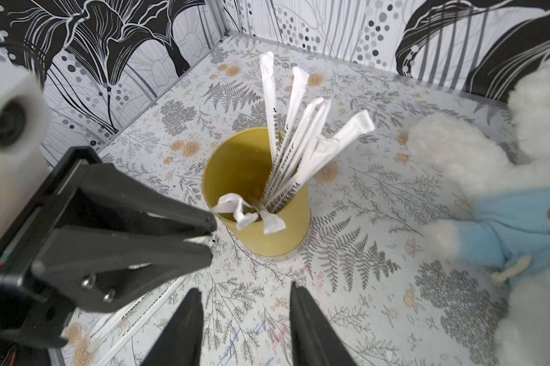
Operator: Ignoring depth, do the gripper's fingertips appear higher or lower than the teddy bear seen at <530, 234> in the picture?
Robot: lower
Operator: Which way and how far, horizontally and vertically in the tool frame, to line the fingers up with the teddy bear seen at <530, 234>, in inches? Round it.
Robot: 11 in right, 3 in down
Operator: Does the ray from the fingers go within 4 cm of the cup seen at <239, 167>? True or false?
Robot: false
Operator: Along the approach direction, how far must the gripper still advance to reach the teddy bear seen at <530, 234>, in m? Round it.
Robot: 0.12 m
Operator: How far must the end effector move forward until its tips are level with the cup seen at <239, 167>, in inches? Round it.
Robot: 9 in
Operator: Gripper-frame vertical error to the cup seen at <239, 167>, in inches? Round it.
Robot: 3 in down
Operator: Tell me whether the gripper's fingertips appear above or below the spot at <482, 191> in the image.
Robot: below
